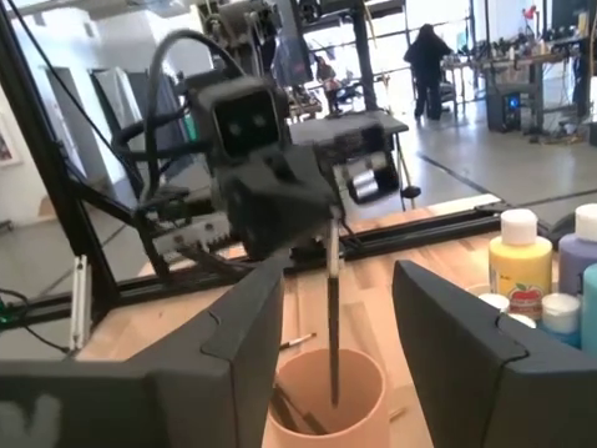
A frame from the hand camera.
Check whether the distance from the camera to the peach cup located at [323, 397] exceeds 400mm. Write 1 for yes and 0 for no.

0

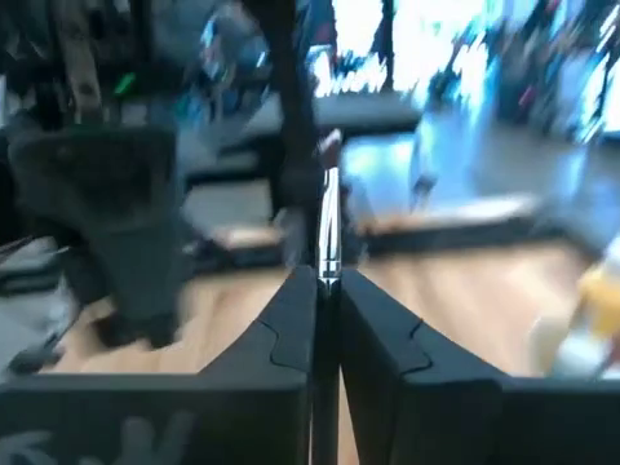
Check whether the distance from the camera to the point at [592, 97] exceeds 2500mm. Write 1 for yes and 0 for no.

1

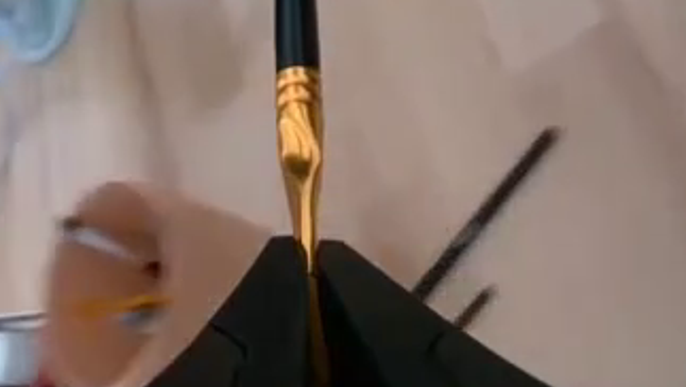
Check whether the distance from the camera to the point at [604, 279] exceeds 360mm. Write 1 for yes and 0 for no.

0

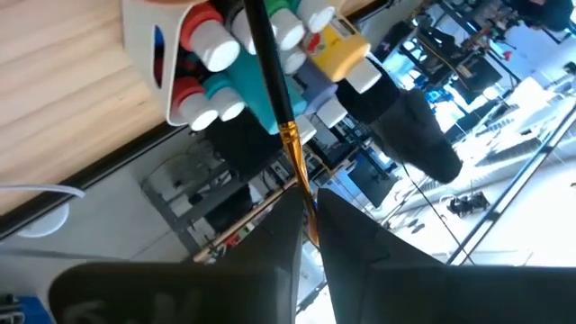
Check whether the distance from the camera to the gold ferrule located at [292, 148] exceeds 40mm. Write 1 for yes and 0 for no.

1

